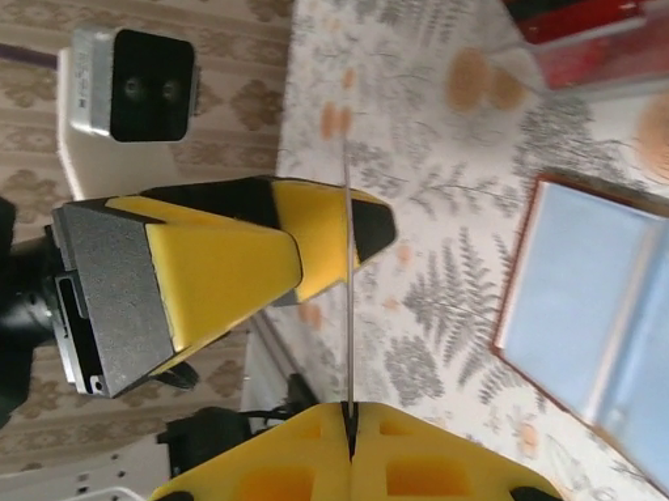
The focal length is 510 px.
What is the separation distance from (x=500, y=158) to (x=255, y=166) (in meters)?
0.483

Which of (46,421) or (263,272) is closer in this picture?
(263,272)

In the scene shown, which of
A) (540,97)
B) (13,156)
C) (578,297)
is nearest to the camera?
(578,297)

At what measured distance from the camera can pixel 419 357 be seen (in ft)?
1.188

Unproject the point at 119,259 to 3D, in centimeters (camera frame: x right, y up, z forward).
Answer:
(-5.9, -0.2, 14.2)

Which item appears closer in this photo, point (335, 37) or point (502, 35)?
point (502, 35)

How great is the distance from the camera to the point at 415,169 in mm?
367

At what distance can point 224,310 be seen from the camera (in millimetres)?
139

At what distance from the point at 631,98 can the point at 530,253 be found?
0.086 metres

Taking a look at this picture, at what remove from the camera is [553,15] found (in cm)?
20.3

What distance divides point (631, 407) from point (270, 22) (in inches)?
24.29

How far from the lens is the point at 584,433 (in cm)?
23.7

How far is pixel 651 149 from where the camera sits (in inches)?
8.09

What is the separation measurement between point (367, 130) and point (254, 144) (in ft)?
1.017

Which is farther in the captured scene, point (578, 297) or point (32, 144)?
point (32, 144)

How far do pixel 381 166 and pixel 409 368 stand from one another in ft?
0.521

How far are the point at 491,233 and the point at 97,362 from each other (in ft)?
0.706

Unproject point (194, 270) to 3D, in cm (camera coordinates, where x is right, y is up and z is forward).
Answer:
(-3.7, -0.5, 13.7)

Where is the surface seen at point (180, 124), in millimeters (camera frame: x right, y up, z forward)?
(-65, 53, 215)

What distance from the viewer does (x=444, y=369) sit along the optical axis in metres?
0.336

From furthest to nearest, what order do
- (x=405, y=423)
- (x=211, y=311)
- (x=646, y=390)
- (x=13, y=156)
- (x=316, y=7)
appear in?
(x=13, y=156)
(x=316, y=7)
(x=646, y=390)
(x=211, y=311)
(x=405, y=423)

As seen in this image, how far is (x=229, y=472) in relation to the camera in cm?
6.8

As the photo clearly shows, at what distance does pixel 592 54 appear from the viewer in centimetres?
19.8
